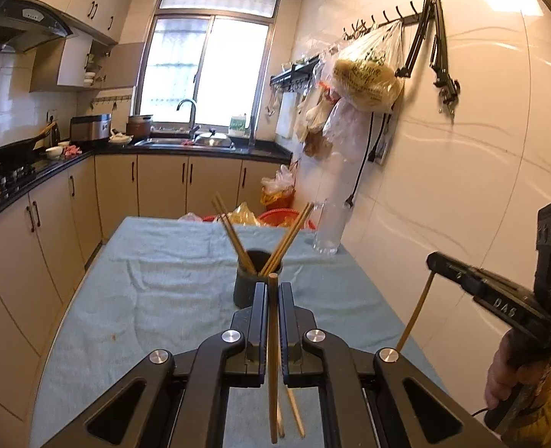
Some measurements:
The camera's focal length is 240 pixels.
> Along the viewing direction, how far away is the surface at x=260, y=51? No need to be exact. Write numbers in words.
One hundred seventy-six centimetres
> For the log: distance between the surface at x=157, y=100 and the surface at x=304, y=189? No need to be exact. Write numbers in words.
One hundred sixty-two centimetres
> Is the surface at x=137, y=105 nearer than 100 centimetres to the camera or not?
Nope
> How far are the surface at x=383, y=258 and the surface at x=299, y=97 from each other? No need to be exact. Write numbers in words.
One hundred twenty-six centimetres
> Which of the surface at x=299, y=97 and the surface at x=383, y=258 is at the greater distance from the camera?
The surface at x=299, y=97
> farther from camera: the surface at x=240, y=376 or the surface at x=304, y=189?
The surface at x=304, y=189
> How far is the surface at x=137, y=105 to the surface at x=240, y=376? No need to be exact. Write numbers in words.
Two hundred thirty-three centimetres
